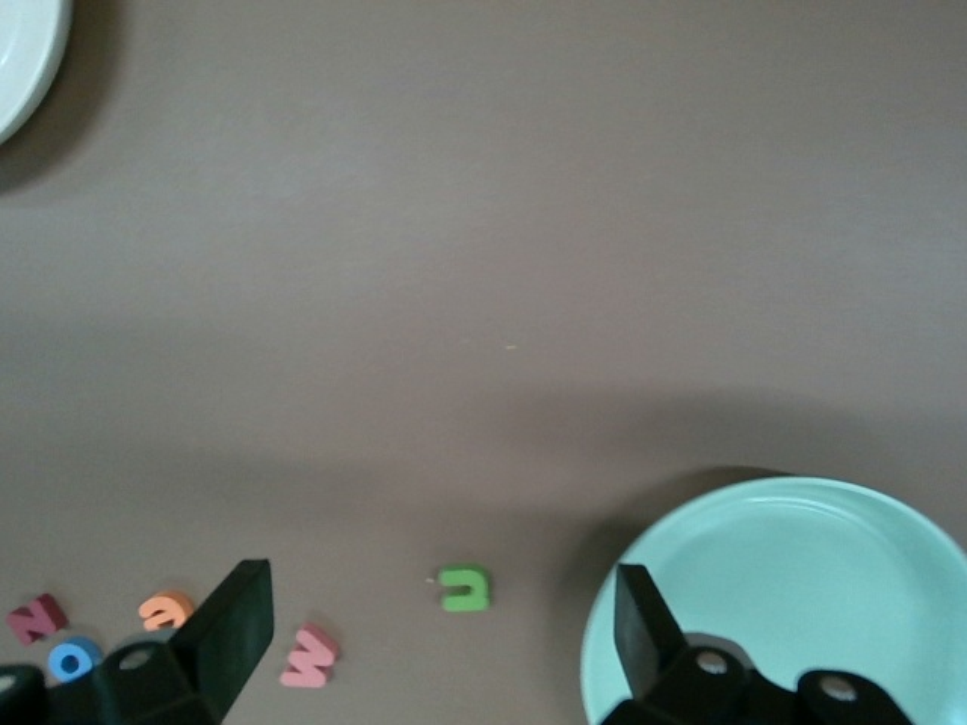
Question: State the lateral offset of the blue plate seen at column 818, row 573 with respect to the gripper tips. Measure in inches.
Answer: Right by 7.1 in

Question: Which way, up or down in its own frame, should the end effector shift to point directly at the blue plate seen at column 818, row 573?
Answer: Down

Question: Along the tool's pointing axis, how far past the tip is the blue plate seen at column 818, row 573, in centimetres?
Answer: 12.3 cm

